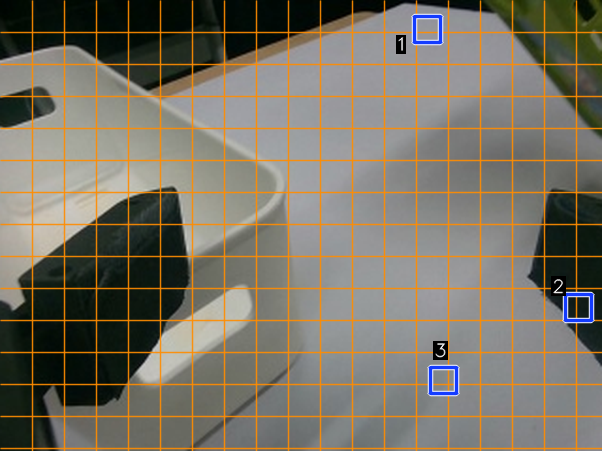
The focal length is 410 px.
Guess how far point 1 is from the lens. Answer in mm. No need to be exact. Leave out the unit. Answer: 549
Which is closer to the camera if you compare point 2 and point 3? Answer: point 2
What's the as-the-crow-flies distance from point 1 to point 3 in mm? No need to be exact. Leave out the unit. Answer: 518
